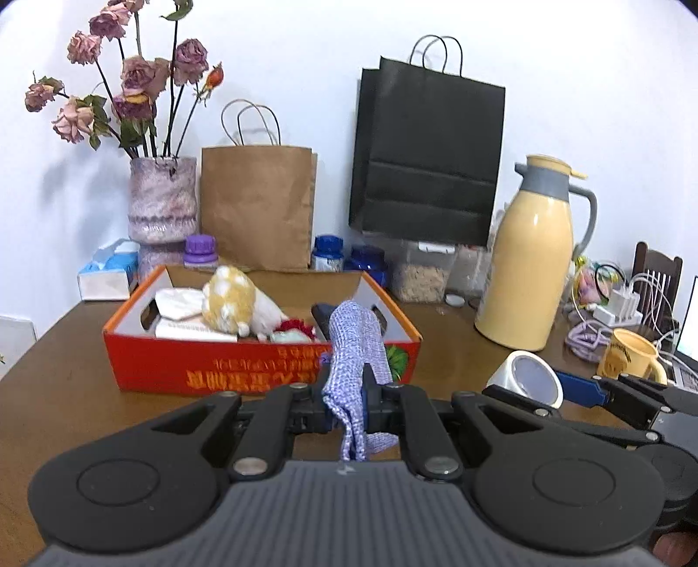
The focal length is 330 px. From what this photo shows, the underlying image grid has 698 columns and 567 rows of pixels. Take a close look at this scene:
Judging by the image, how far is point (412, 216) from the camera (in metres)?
0.550

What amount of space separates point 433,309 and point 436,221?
6.50 inches

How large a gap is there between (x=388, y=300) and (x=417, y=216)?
0.668ft

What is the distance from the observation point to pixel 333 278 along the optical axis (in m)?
0.520

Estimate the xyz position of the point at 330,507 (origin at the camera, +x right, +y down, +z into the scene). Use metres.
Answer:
(-0.003, 0.038, 0.047)

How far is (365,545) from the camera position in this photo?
1.52 inches

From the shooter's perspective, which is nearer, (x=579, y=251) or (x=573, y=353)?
(x=579, y=251)

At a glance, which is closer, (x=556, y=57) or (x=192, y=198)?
(x=192, y=198)

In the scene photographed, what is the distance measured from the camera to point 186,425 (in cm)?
7.6

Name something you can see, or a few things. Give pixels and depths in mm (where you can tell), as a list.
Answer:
- grey collar (544, 182): 416 mm
- yellow-and-white plush toy (231, 305): 331 mm
- brown wooden table (66, 392)
- lavender knitted cloth (356, 349)

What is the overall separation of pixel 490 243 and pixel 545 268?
0.695 ft

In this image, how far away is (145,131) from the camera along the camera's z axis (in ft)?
1.351

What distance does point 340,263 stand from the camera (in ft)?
2.032

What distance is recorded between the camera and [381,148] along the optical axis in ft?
1.663

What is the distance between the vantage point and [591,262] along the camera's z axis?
744mm

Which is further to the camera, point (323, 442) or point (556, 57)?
point (556, 57)

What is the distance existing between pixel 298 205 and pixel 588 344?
58.3 centimetres

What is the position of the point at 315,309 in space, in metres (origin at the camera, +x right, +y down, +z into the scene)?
(-0.045, 0.025, 0.455)
